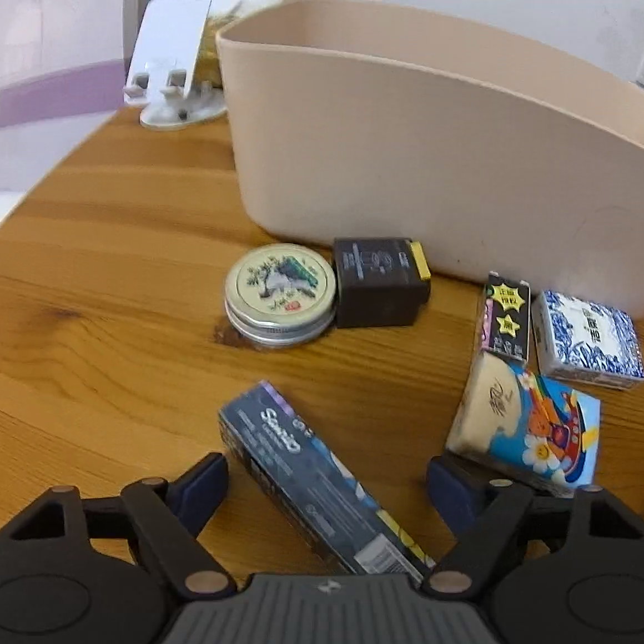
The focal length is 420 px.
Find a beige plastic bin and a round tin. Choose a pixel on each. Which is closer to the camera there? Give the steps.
Beige plastic bin: at (478, 141), depth ≈ 14.0 cm
Round tin: at (280, 286), depth ≈ 18.8 cm
Compare the depths: 14.0 < 18.8
Closer: beige plastic bin
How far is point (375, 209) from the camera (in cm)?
18.8
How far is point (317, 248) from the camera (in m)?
0.231
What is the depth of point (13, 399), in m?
0.168
